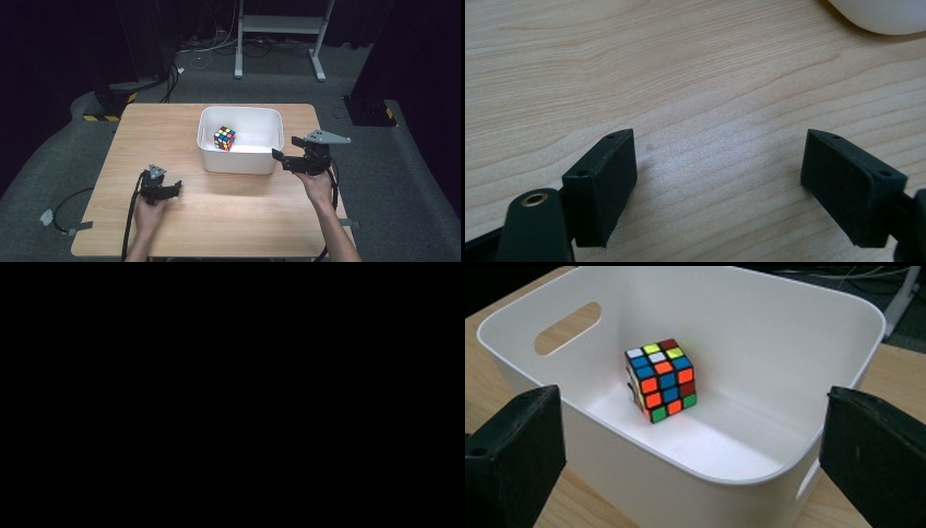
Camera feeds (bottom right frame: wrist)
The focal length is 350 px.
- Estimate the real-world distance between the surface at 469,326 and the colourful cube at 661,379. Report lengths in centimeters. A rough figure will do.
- Approx. 41 cm
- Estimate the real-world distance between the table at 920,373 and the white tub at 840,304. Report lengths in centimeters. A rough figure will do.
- Approx. 21 cm
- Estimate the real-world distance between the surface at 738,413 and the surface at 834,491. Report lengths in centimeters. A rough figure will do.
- Approx. 12 cm
